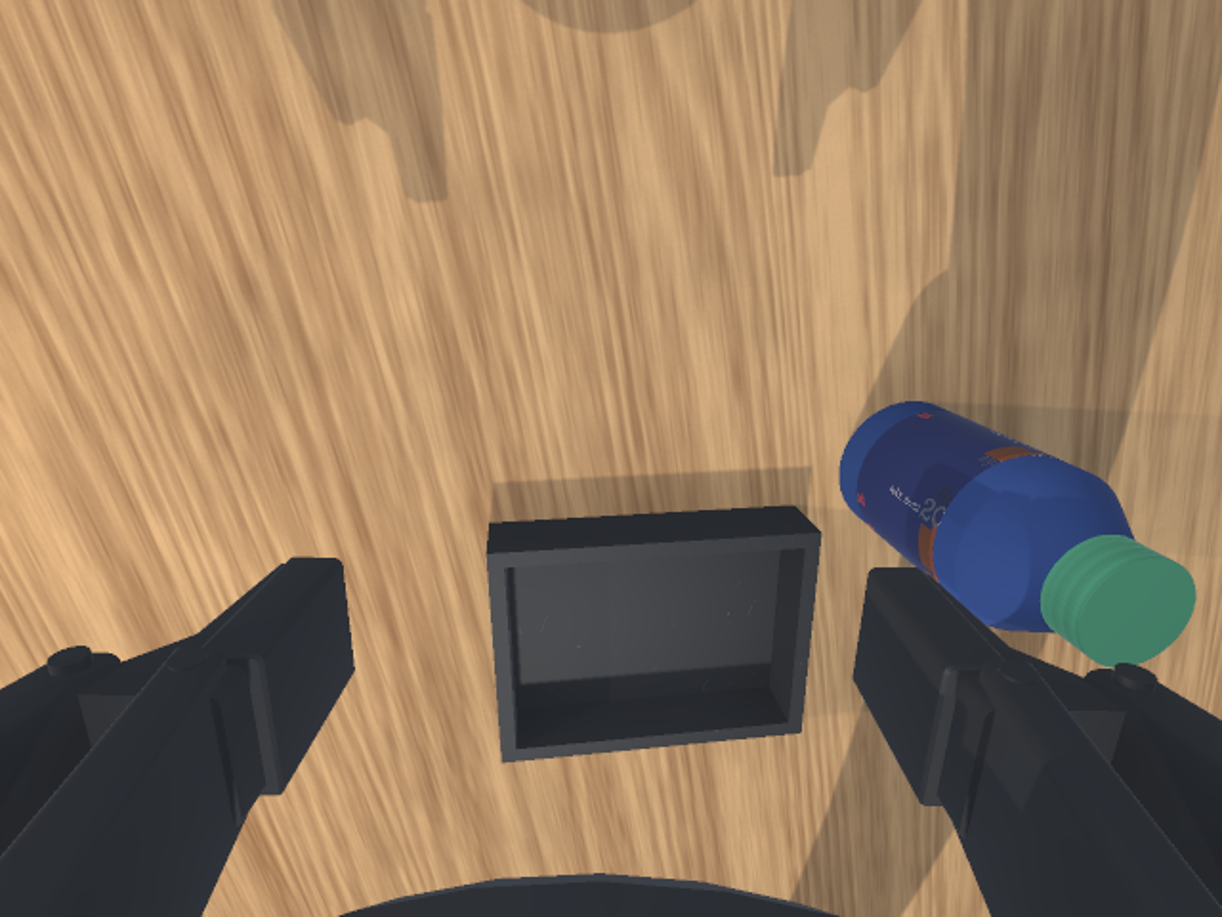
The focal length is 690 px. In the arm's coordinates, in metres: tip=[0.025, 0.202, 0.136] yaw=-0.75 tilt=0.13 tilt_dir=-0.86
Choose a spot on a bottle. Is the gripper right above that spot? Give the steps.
Bottle: at (1014, 533)
Spot straight below the gripper: (562, 425)
Gap right in the picture ≈ 0.114 m
Gap up in the picture ≈ -0.008 m
Picture right, in the arm's axes = (cos(yaw), sin(yaw)) = (cos(-0.75), sin(-0.75)) = (0.732, -0.682)
Picture up, in the arm's axes = (-sin(yaw), cos(yaw)) = (0.682, 0.732)
Move = gap right × picture right + gap up × picture up = 0.114 × (0.732, -0.682) + (-0.008) × (0.682, 0.732) = (0.078, -0.084) m
Target = tip + move = (0.025, 0.202) + (0.078, -0.084) = (0.103, 0.118) m
Distance to move = √(0.078² + (-0.084)²) = 0.115 m
Lined up (within 0.02 m)? 0.115 ≥ 0.02, so no
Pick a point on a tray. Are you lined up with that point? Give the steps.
Tray: at (650, 629)
Spot straight below the gripper: (562, 425)
Gap right in the picture ≈ 0.034 m
Gap up in the picture ≈ -0.083 m
Picture right, in the arm's axes = (cos(yaw), sin(yaw)) = (cos(-0.75), sin(-0.75)) = (0.732, -0.682)
Picture up, in the arm's axes = (-sin(yaw), cos(yaw)) = (0.682, 0.732)
Move = gap right × picture right + gap up × picture up = 0.034 × (0.732, -0.682) + (-0.083) × (0.682, 0.732) = (-0.032, -0.084) m
Target = tip + move = (0.025, 0.202) + (-0.032, -0.084) = (-0.007, 0.118) m
Distance to move = √((-0.032)² + (-0.084)²) = 0.090 m
Lined up (within 0.02 m)? 0.090 ≥ 0.02, so no
